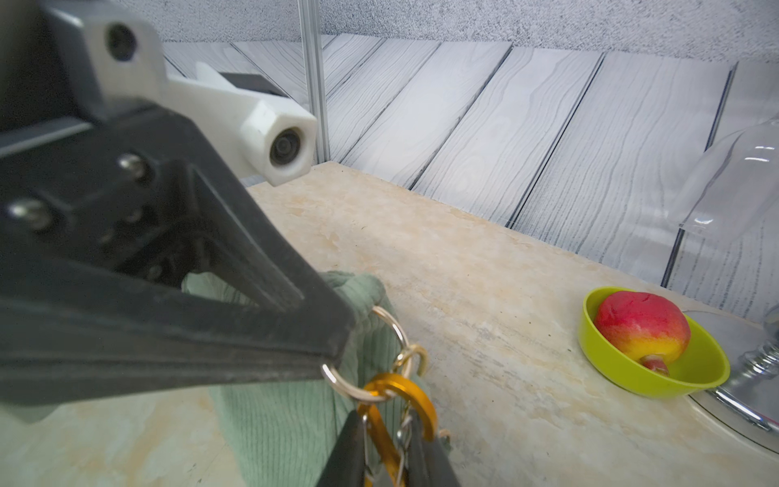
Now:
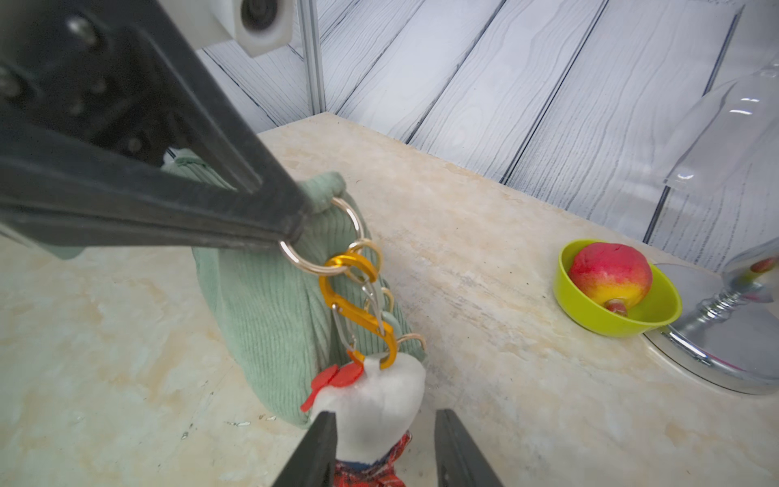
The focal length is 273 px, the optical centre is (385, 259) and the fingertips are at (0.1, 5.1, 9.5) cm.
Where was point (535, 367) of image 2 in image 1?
[573, 437]
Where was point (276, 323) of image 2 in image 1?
[290, 425]
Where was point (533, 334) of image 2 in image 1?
[564, 395]
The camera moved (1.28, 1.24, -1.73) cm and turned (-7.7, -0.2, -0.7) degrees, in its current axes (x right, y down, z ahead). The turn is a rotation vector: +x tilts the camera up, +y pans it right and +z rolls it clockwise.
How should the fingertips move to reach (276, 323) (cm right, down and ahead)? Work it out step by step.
Same point in image 1: (290, 425)
Lens distortion: small, but non-square pixels can throw off triangulation
Depth ≈ 13.1 cm
Right of the camera ≈ -5.2 cm
Down from the camera ≈ 2.9 cm
From the fingertips = (right, down, depth) − fingertips = (-5.2, 2.9, 13.1) − (0.1, 5.1, 9.5) = (-5.3, -2.2, 3.6) cm
Would the fingertips close on that exact spot? no
